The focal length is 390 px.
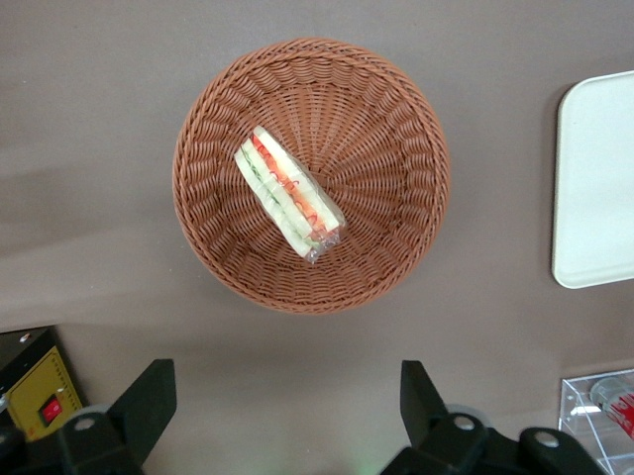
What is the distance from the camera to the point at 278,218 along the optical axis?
36.3 cm

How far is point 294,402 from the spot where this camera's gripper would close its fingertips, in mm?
443

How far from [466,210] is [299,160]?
0.718 ft

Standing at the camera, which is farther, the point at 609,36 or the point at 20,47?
the point at 609,36

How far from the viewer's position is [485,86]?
434mm

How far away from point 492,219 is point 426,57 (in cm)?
21.3

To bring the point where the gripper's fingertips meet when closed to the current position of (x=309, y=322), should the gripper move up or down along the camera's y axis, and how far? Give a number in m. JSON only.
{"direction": "down", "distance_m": 0.056}

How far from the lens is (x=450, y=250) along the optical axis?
1.637 feet

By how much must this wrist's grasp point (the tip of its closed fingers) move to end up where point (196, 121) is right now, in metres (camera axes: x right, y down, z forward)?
(-0.108, -0.171, 0.211)

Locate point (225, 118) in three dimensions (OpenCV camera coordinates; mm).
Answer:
(-100, -132, 405)

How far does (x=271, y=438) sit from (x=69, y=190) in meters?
0.447

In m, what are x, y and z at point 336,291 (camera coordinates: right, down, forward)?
(0.020, 0.059, 0.464)

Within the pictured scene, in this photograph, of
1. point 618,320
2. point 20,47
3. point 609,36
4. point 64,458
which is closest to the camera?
point 64,458

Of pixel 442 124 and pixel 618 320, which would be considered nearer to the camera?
pixel 442 124

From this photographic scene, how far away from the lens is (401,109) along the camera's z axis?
0.400m

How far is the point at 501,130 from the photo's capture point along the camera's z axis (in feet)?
1.480

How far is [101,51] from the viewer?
0.402 metres

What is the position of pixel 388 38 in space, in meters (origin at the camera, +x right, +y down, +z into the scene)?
(0.075, -0.221, 0.413)

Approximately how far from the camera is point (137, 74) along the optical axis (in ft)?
1.349

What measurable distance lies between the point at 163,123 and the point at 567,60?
459 millimetres

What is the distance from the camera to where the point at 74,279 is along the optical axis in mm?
485

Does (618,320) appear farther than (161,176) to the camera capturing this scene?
Yes

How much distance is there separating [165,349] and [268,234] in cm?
22.6

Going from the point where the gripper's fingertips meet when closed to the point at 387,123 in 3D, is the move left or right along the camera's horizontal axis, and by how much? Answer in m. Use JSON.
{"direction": "right", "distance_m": 0.089}

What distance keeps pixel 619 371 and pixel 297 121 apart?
1.964 feet

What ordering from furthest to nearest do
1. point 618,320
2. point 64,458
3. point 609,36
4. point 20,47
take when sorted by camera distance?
point 618,320
point 609,36
point 20,47
point 64,458

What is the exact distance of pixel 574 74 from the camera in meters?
0.435
